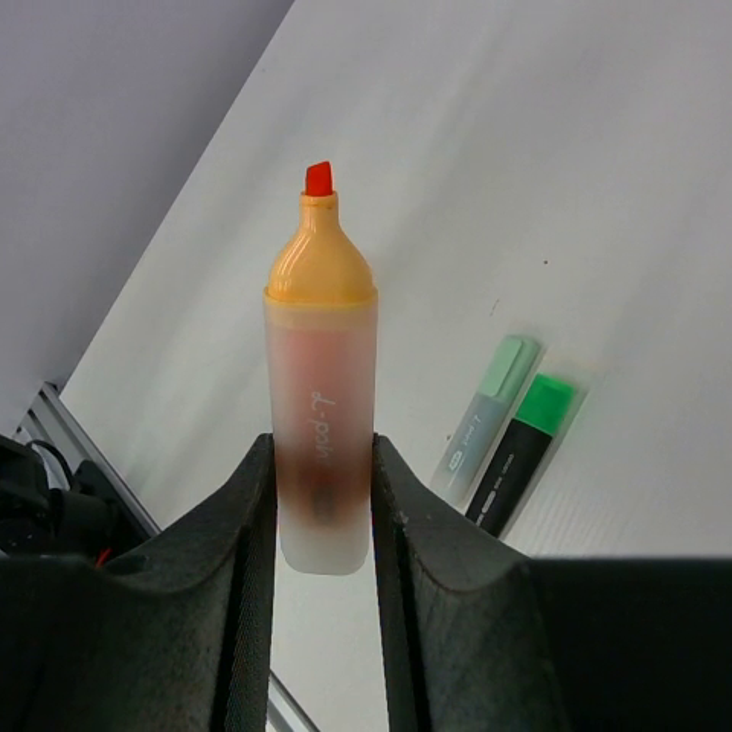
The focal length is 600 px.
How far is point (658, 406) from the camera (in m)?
0.331
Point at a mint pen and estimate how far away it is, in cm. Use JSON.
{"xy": [513, 359], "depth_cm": 38.3}
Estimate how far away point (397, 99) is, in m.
0.575
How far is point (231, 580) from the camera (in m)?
0.073
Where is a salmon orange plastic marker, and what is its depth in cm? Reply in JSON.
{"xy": [321, 293], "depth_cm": 11.5}
